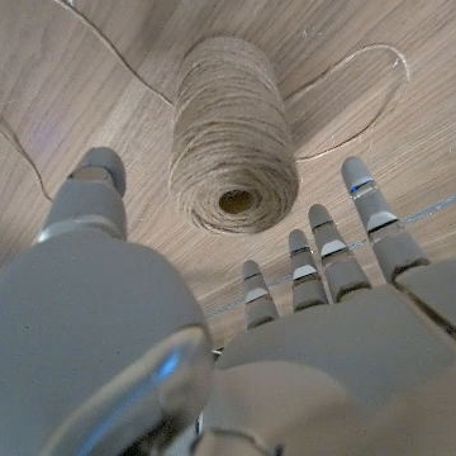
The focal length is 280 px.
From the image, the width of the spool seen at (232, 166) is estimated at 6.0 centimetres.
